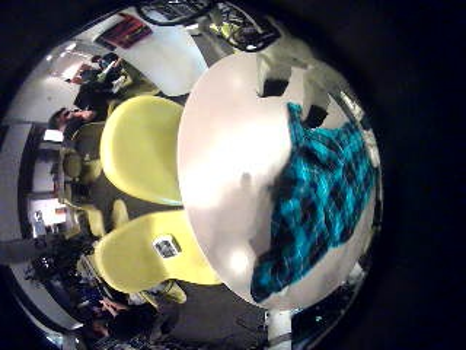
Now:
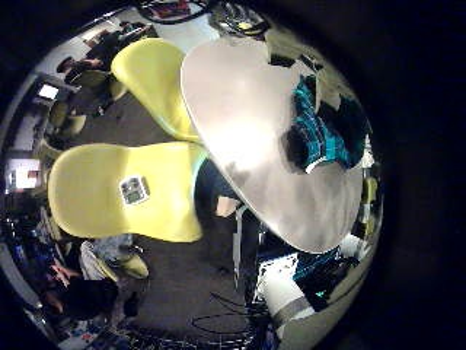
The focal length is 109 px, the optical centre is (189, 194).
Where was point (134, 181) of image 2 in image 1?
[166, 243]
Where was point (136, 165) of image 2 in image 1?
[163, 227]
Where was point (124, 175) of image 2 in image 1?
[155, 236]
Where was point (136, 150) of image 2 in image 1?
[160, 215]
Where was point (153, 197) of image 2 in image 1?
[184, 252]
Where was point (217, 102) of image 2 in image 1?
[224, 241]
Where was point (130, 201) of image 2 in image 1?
[166, 256]
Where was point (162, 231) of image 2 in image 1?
[196, 277]
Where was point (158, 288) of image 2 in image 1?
[196, 307]
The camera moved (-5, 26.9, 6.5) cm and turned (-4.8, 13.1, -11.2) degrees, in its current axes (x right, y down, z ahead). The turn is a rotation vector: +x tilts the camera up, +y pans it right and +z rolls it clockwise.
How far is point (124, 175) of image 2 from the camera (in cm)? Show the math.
In image 1: (155, 236)
Lens distortion: too large to triangulate
Estimated depth ≈ 56.8 cm
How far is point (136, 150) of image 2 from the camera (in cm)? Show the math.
In image 1: (160, 215)
Lens distortion: too large to triangulate
Estimated depth ≈ 54.0 cm
